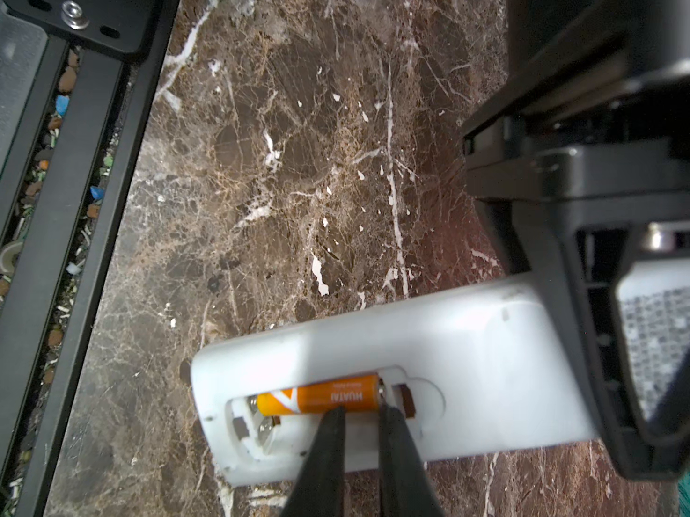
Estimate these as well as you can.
(1) With zero at the image's left edge, would a horizontal ruler reading at the white remote control at <473, 344> exceed one at the black rail at <48, 244>?
Solution: yes
(2) In the camera image, the white remote control at <473, 344> is present on which side of the black rail at <48, 244>: right or left?
Solution: right
(3) Pushing a blind up over this picture from the bottom, which disappears first: the white remote control at <473, 344> or the black rail at <48, 244>?
Solution: the white remote control
(4) If the true camera distance of the black rail at <48, 244> were mistakenly recorded as the distance of the white remote control at <473, 344>, would the recorded value for the white remote control at <473, 344> be too high or too low?
Solution: too high
